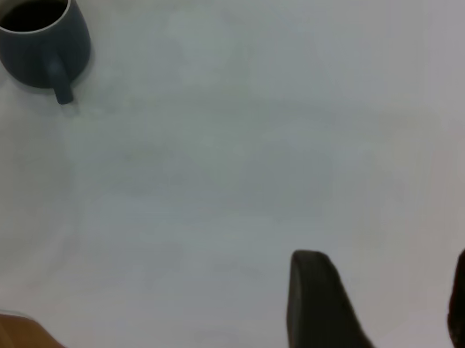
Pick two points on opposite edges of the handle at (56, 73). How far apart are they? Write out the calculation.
Real span ≈ 6.0 cm
Edge pixels: (47, 50), (68, 103)
Span in pixels = √((68 - 47)² + (103 - 50)²) = 57 px
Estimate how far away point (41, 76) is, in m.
0.55
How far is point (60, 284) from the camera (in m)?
0.47
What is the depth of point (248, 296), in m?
0.46
